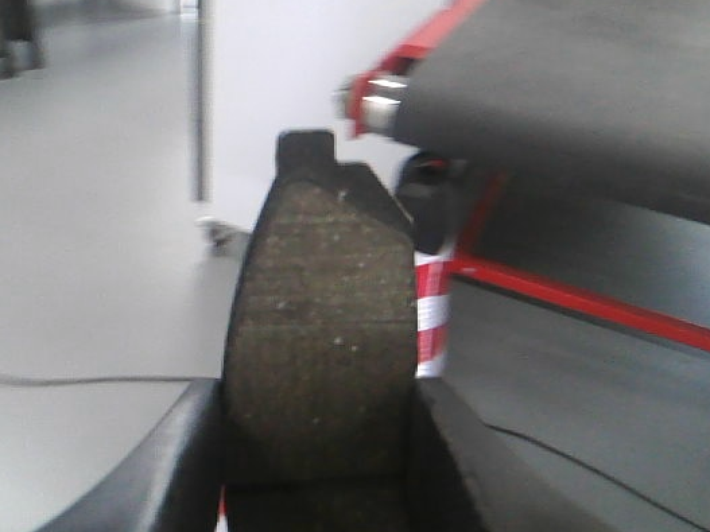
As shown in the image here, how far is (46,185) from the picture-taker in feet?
6.739

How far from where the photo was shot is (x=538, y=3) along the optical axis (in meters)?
1.235

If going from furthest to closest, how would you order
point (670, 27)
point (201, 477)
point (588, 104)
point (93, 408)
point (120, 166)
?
1. point (120, 166)
2. point (93, 408)
3. point (670, 27)
4. point (588, 104)
5. point (201, 477)

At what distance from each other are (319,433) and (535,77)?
36.53 inches

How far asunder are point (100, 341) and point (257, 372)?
5.057ft

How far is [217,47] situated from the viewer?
59.85 inches

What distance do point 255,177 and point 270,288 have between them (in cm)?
159.9

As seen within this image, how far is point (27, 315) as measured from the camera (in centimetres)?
157.7

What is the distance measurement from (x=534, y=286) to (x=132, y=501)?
5.410 feet

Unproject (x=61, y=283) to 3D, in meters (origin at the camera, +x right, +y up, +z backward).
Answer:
(-0.759, -0.045, -1.684)

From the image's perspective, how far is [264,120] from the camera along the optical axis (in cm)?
157.9

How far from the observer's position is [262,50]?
1483 mm

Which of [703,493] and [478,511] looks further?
[703,493]

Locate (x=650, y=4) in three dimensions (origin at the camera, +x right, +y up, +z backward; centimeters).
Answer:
(54.4, 48.5, -126.3)

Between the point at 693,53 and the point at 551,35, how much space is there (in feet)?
0.694

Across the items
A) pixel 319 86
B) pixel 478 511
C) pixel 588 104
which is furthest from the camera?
pixel 319 86

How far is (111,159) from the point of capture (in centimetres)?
223.1

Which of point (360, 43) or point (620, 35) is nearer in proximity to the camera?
point (620, 35)

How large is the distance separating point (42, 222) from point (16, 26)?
1.204 m

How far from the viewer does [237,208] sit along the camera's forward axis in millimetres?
1759

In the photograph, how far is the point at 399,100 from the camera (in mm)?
909

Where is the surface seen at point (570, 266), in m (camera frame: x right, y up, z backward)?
(0.623, 0.000, -1.971)

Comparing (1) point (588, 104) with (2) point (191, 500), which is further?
(1) point (588, 104)
